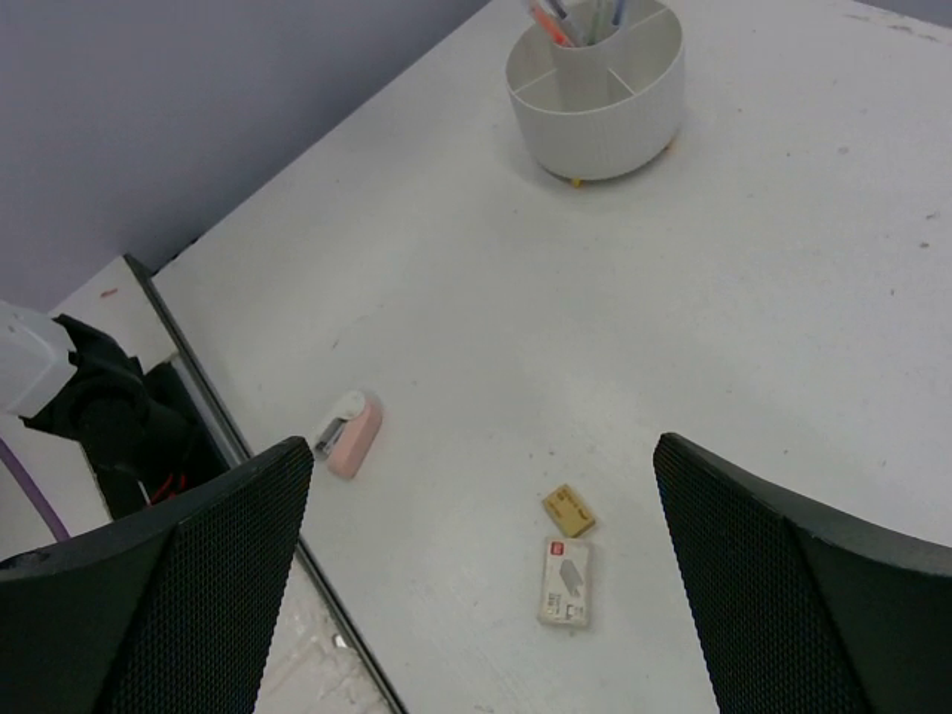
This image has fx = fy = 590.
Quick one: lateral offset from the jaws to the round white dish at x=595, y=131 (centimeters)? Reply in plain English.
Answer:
Centering the tool tip on the round white dish at x=595, y=131 calls for a sideways translation of 8.7 cm to the right.
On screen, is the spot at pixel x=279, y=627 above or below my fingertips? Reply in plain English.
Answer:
In the frame, the spot at pixel x=279, y=627 is below the fingertips.
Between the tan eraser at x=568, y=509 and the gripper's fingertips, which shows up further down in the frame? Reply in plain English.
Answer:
In the frame, the tan eraser at x=568, y=509 appears further down.
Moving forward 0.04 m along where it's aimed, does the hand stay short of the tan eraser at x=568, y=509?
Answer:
Yes
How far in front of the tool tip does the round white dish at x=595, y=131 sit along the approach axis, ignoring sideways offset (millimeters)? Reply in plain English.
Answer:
Only counting the approach direction, the round white dish at x=595, y=131 is forward of the fingertip plane by 360 mm.
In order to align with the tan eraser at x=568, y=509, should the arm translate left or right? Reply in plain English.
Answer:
To reach the tan eraser at x=568, y=509, the hand has to go right.
